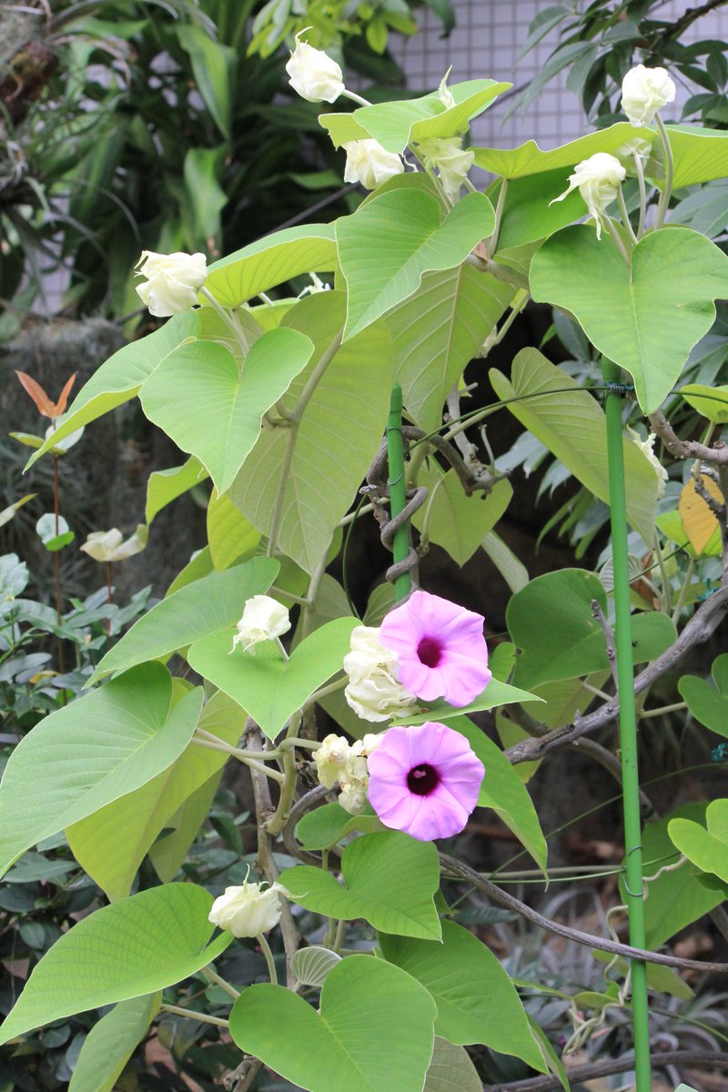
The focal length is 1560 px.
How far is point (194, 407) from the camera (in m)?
0.967
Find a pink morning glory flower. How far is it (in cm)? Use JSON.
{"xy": [425, 780], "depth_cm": 94.6}
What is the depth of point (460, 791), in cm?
93.7
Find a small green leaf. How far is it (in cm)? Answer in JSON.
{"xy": [190, 613], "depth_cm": 105.4}
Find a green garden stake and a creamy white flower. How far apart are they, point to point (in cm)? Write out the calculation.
Green garden stake: at (398, 488), depth ≈ 110.9 cm
Creamy white flower: at (374, 678), depth ≈ 94.1 cm
Gap across the image ≈ 12.2 cm
Depth gap = 110.9 - 94.1 = 16.8 cm
Straight-line distance = √(gap across the image² + depth gap²) = √(12.2² + 16.8²) = 20.8 cm
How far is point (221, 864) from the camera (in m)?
1.522
